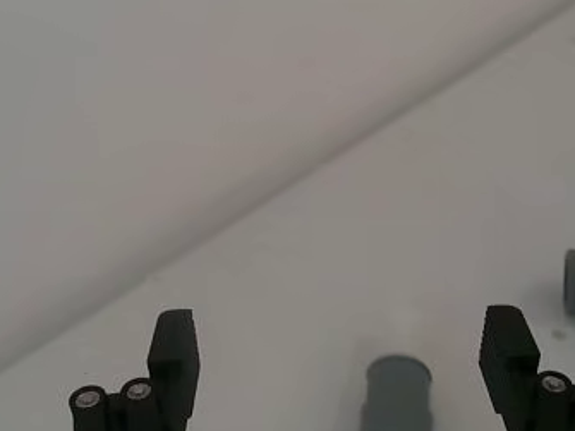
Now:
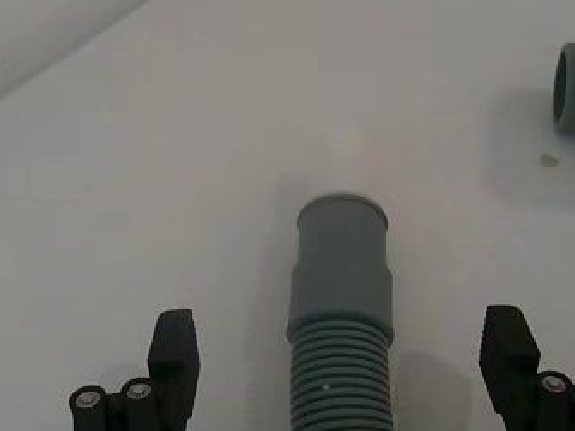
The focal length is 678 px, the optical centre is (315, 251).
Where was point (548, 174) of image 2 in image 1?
[558, 345]
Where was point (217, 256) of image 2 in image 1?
[309, 397]
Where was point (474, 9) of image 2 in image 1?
[504, 219]
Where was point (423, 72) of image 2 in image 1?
[462, 268]
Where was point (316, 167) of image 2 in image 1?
[381, 336]
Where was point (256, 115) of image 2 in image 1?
[339, 298]
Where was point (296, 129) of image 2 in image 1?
[367, 308]
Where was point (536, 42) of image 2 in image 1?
[551, 244]
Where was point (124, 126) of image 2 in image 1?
[246, 303]
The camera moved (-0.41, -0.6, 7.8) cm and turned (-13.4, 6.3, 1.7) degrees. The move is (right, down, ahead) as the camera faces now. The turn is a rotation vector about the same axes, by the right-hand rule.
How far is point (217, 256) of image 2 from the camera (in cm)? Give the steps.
Same point in image 1: (309, 397)
Lens distortion: small
Corrected for the turn = (309, 397) rotated by (13.4, -6.3, -1.7) degrees = (237, 238)
Parallax in x = 237 - 217 = 20 px
Pixels from centre = 237 - 315 = -78 px
Depth = (focal length * move right - pixels from centre * move ahead) / parallax = (678 * (-0.41) - (-78) * 7.8) / 20 = (-277.98 - (-608.4)) / 20 = 330.42 / 20 = 16.5 cm
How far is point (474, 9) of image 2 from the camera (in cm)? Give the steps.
Same point in image 1: (504, 219)
Lens distortion: small
Corrected for the turn = (504, 219) rotated by (13.4, -6.3, -1.7) degrees = (428, 53)
Parallax in x = 428 - 474 = -46 px
Pixels from centre = 428 - 315 = 113 px
Depth = (focal length * move right - pixels from centre * move ahead) / parallax = (678 * (-0.41) - 113 * 7.8) / (-46) = (-277.98 - 881.4) / (-46) = -1159.38 / (-46) = 25.2 cm
